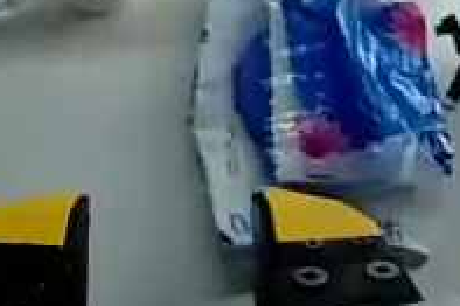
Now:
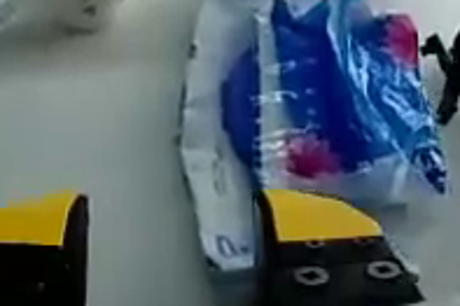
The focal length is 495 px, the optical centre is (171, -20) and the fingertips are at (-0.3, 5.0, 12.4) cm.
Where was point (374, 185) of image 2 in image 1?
[384, 164]
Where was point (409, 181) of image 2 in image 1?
[418, 161]
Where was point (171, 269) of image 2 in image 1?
[182, 252]
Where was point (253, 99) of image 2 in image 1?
[264, 82]
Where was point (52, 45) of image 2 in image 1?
[65, 29]
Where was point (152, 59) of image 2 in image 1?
[165, 43]
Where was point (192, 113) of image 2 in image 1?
[204, 95]
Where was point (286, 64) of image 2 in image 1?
[296, 48]
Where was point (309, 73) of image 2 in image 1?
[319, 58]
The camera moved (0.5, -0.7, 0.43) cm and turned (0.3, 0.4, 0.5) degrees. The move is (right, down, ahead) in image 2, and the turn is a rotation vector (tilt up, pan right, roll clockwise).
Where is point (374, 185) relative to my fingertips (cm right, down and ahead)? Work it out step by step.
Same point in image 1: (384, 164)
Lens distortion: too large to triangulate
Depth ≈ 19.7 cm
Right of the camera ≈ 9.2 cm
Down from the camera ≈ 9.3 cm
Offset = (right, down, depth) - fingertips = (9.2, 9.3, 19.7) - (-0.3, 5.0, 12.4) = (9.5, 4.3, 7.3) cm
If I closed now, would that point be between the fingertips? no
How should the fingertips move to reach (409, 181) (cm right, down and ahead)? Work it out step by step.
Same point in image 1: (418, 161)
Lens distortion: too large to triangulate
Depth ≈ 19.7 cm
Right of the camera ≈ 11.1 cm
Down from the camera ≈ 9.3 cm
Offset = (right, down, depth) - fingertips = (11.1, 9.3, 19.7) - (-0.3, 5.0, 12.4) = (11.4, 4.3, 7.3) cm
If I closed now, would that point be between the fingertips? no
